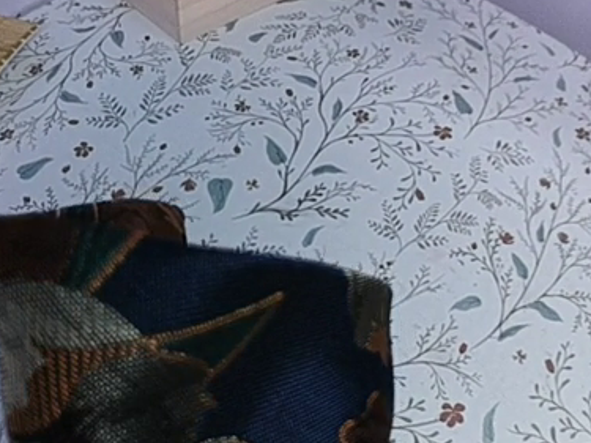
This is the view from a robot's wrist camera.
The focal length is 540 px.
Query: Camera-to-pixel [372, 246] range?
A) 19.9 centimeters
B) 39.5 centimeters
Result: B)
Query: how far is pixel [385, 13] from pixel [161, 40] in real life
A) 17.0 centimeters
B) 11.5 centimeters
C) 24.9 centimeters
D) 7.9 centimeters
Result: C)
Query: Looking at this photo, what's the depth of pixel [62, 137]?
A) 142.6 centimeters
B) 23.6 centimeters
C) 43.0 centimeters
D) 78.3 centimeters
Result: C)
Query: Tell me the distance from the viewpoint to pixel [418, 62].
A) 52.3 centimeters
B) 34.6 centimeters
Result: A)
